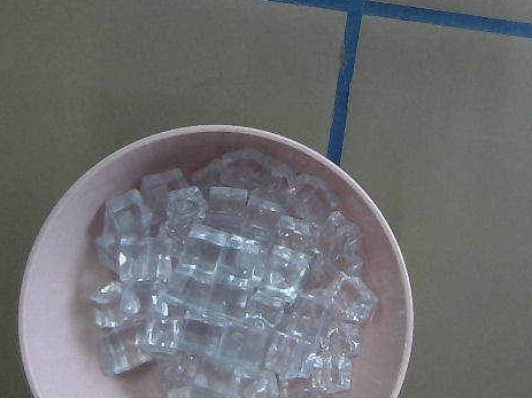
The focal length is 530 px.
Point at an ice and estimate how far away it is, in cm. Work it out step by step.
Pixel: (106, 301)
Edges: (105, 287), (105, 327)
Size in the image = 327 - 287 = 40 px
Real size: about 2.4 cm
Distance from the camera = focal length * real size / size in the image = 530 * 2.4 / 40 = 31.8 cm
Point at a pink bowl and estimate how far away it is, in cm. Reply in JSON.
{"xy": [56, 329], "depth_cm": 29.4}
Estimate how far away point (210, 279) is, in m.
0.308
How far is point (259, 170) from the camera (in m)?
0.321
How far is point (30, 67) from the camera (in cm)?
36.8
